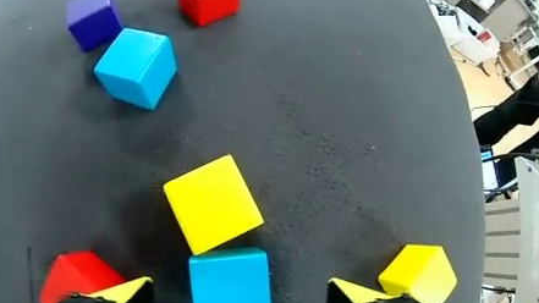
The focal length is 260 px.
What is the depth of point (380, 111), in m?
0.144
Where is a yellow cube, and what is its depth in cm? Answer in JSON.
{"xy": [212, 203], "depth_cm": 9.9}
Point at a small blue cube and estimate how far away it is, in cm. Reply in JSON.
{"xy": [136, 69], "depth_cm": 10.6}
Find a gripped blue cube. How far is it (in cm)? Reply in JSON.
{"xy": [231, 279], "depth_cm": 9.5}
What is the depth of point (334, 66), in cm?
14.7
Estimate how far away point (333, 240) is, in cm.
13.0
